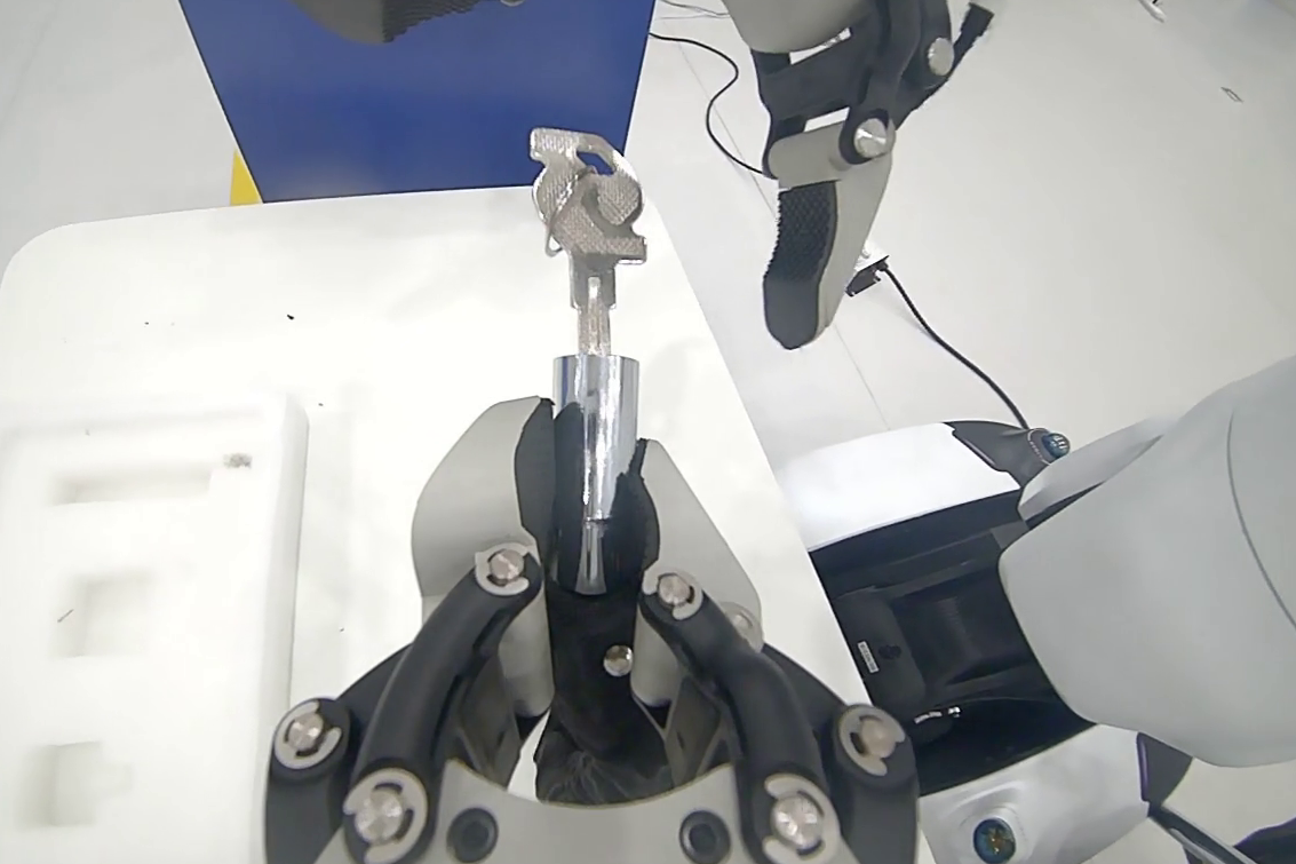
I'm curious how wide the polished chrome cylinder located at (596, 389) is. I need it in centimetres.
1.3 centimetres.
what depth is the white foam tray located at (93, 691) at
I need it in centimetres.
28.5 centimetres.
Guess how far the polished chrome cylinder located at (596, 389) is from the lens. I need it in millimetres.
111 millimetres.
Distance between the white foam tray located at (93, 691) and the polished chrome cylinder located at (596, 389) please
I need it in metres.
0.359 metres.
